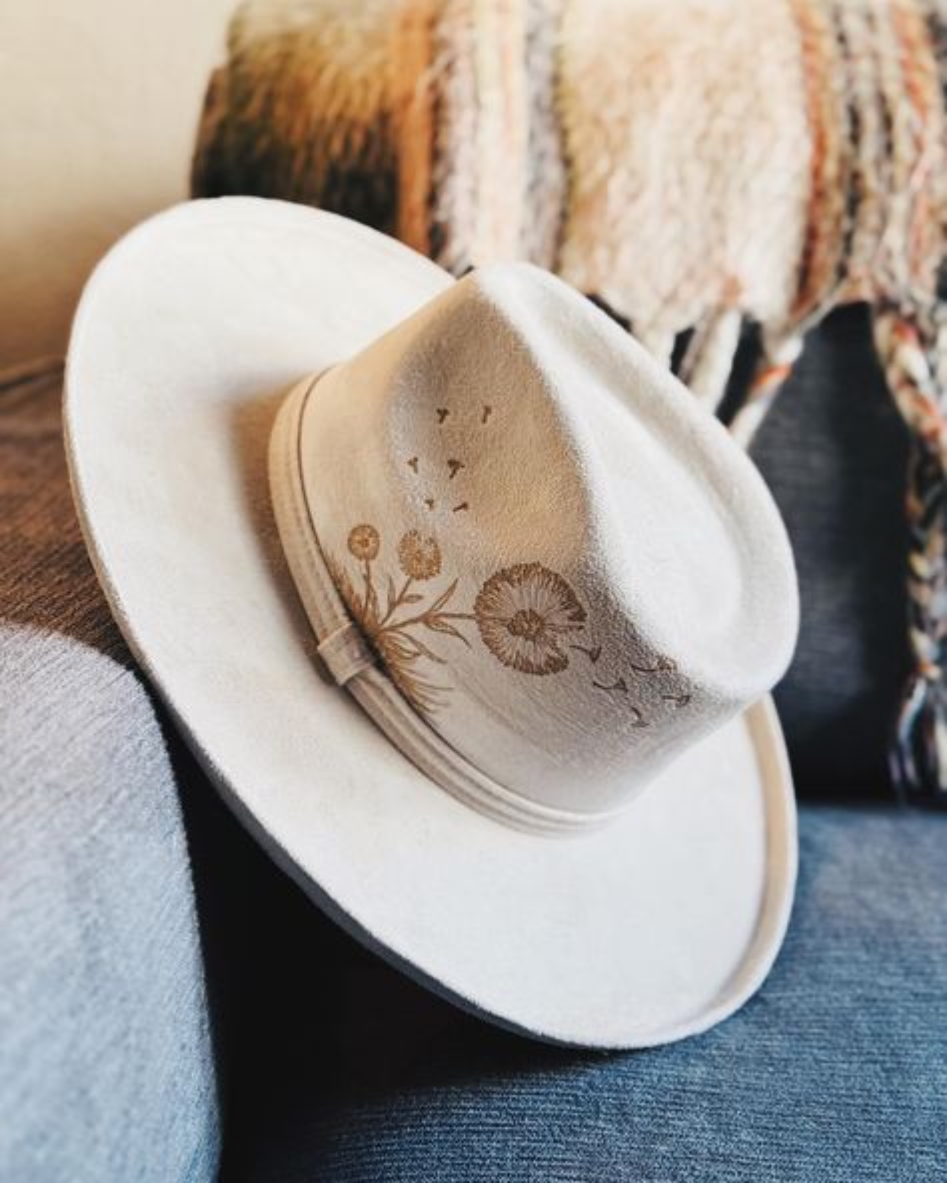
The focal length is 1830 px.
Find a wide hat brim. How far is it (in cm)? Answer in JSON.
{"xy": [306, 738], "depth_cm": 64.7}
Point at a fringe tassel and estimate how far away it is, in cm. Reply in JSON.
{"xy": [766, 386], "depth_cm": 86.4}
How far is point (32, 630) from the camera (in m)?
0.626
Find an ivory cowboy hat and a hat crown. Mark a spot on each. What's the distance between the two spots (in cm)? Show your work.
Ivory cowboy hat: pixel (450, 612), depth ≈ 64.8 cm
Hat crown: pixel (544, 540), depth ≈ 62.3 cm
Offset in the image plane ≈ 4.1 cm
Depth offset = 64.8 - 62.3 = 2.5 cm
Total distance = √(offset in the image plane² + depth offset²) = √(4.1² + 2.5²) = 4.8 cm
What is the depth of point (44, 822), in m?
0.550
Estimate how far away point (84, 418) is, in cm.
63.9
